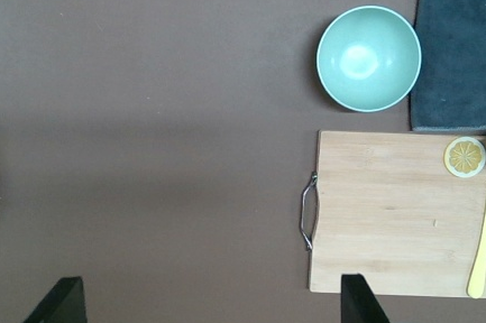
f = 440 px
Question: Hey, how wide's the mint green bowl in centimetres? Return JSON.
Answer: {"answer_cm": 13.1}

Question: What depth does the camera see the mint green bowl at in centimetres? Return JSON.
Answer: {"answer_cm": 58.7}

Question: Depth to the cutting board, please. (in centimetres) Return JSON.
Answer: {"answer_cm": 61.7}

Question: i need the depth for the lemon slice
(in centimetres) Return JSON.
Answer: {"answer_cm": 60.3}

